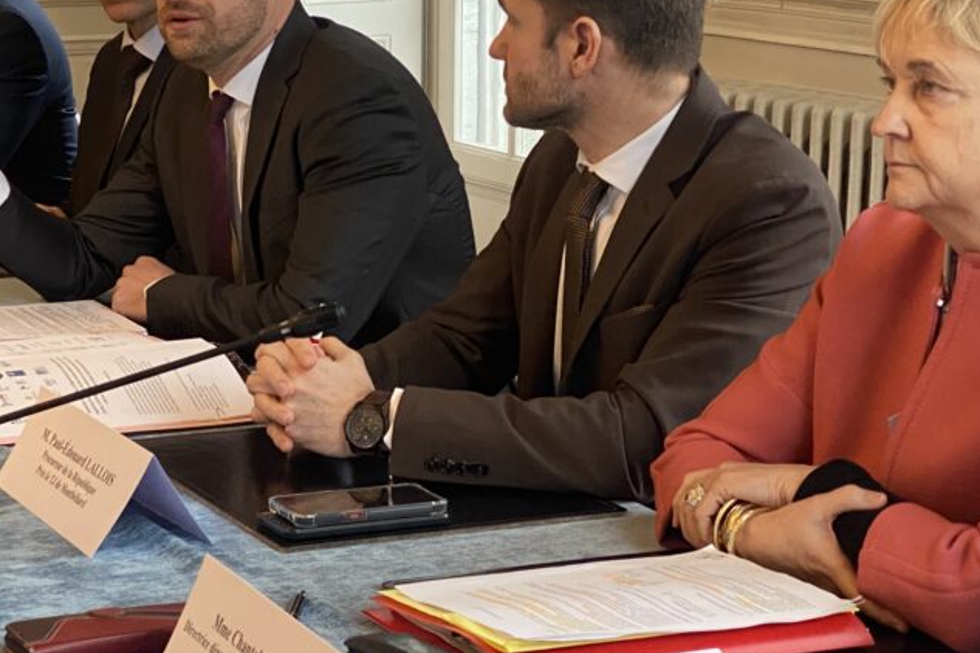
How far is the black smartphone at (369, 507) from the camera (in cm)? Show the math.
Opposite edges: (268, 512), (447, 500)
Physical span across the view ≈ 16.6 cm
Apparent span = √((447 − 268)² + (512 − 500)²) = 179 px
Focal length ≈ 2070 px
Distance = focal length × physical span / apparent span = 2070 × 16.6 / 179 = 192.0 cm
